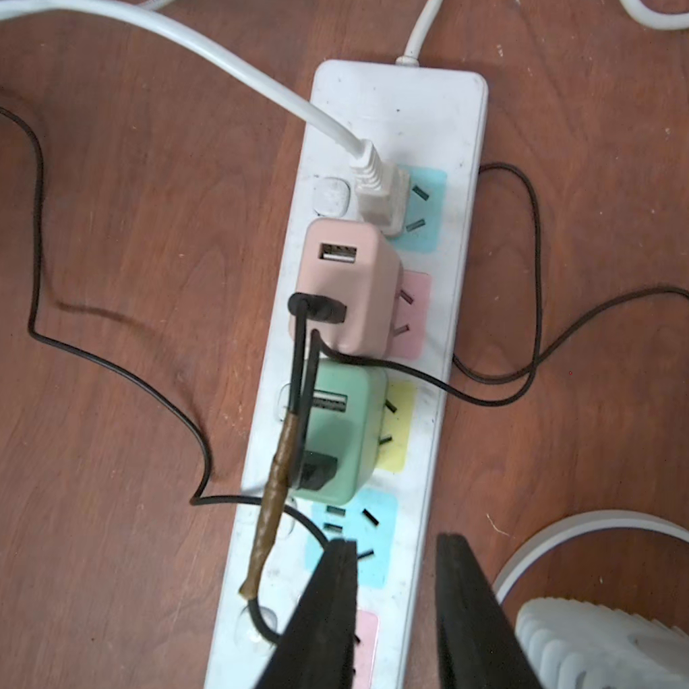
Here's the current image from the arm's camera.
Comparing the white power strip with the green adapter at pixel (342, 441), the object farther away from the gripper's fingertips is the white power strip.
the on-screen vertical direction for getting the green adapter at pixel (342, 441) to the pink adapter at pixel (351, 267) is up
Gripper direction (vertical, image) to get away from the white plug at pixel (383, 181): down.
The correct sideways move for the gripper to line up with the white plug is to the left.
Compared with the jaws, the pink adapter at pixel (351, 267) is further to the left in the image.
